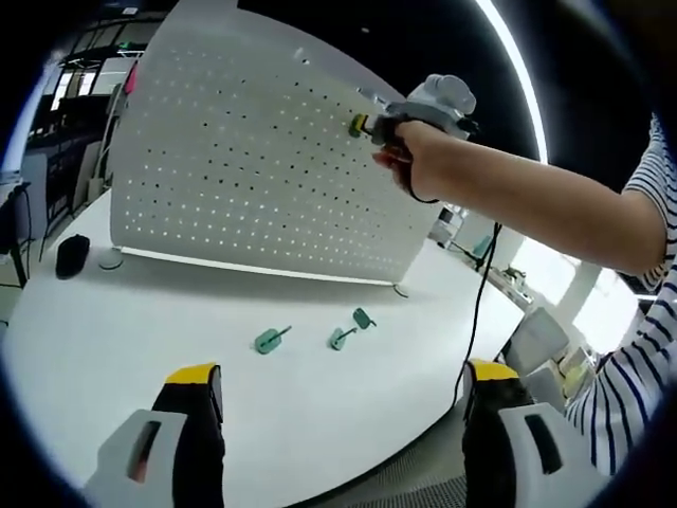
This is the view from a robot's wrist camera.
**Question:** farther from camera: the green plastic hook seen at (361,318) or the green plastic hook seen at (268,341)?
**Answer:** green plastic hook seen at (361,318)

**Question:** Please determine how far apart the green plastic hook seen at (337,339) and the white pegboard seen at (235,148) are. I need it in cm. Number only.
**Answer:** 33.0

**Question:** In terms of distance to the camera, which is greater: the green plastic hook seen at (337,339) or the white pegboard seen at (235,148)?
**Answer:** green plastic hook

